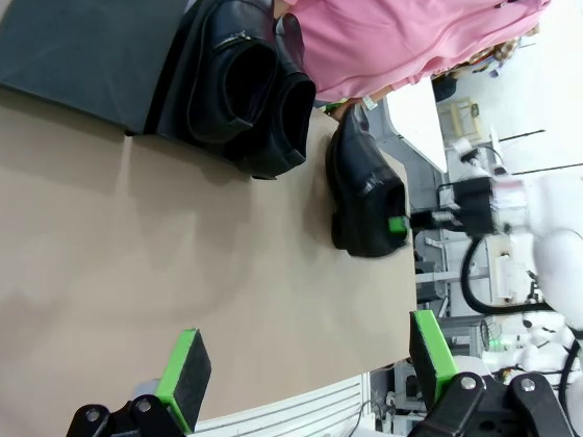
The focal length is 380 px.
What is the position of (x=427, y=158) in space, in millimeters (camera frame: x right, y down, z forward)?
(540, -240, 1432)

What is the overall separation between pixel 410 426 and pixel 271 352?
2585 millimetres

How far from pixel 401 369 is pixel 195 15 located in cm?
278.3

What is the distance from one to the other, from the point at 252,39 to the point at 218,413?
0.509 m

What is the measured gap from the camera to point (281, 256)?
0.663 m

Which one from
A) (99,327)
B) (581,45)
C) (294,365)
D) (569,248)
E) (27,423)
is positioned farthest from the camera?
(581,45)

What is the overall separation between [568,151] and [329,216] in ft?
13.482

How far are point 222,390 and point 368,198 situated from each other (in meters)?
0.384

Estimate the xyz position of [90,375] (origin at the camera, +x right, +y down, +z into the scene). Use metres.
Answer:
(-0.236, 0.181, 0.372)

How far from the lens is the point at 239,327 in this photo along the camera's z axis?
1.849 ft

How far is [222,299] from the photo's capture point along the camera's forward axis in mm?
548

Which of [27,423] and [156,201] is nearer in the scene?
[27,423]

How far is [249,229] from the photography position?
614mm

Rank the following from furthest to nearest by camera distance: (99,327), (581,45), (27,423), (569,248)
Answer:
(581,45)
(569,248)
(99,327)
(27,423)

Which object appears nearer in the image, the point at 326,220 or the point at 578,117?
the point at 326,220

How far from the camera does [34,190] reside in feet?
1.180

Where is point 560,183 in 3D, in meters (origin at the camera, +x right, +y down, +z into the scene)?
(0.401, -0.054, 0.465)

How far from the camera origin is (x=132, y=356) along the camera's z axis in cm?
42.1

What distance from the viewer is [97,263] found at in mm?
409

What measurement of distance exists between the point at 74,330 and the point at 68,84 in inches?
10.67

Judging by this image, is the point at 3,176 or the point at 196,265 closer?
the point at 3,176

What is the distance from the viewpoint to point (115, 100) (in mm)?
382

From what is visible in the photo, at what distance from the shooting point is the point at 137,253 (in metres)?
0.455
